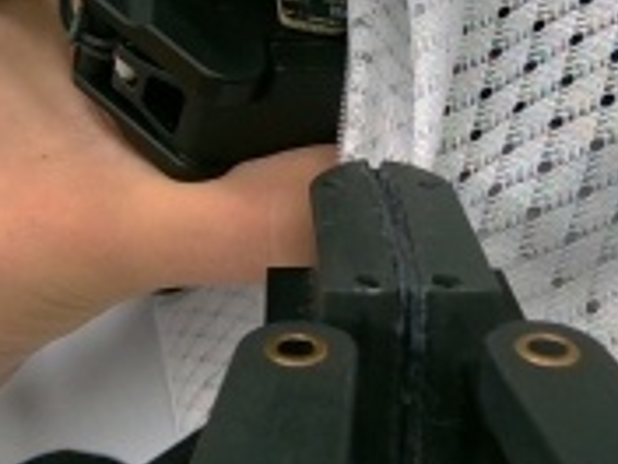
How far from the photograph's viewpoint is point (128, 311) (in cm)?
23.4

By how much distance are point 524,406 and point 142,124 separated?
90mm

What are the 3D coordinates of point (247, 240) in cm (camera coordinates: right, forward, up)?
(-1.1, 13.1, -0.1)

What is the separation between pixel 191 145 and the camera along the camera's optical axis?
0.13m

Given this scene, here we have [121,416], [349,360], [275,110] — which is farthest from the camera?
[121,416]

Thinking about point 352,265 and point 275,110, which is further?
point 275,110

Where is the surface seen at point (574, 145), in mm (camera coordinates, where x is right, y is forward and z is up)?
(54, 154, 18)

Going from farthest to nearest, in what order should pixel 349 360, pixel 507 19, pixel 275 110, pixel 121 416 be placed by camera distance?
1. pixel 121 416
2. pixel 507 19
3. pixel 275 110
4. pixel 349 360

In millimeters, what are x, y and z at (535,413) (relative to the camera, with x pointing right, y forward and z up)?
(19, 64, -15)

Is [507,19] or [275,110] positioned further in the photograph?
[507,19]

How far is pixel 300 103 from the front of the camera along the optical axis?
0.13 meters

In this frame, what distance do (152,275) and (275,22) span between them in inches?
1.95

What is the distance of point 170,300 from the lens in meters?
0.23

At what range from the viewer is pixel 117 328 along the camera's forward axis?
231mm

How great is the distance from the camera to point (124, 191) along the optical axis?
13.4cm

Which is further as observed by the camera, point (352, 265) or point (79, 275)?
point (79, 275)

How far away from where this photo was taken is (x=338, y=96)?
0.13m

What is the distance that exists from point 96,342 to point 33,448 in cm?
3.3

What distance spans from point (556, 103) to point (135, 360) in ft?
0.45

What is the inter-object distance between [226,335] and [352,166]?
0.314 feet

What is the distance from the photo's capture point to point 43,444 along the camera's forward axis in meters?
0.22

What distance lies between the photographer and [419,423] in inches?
3.28
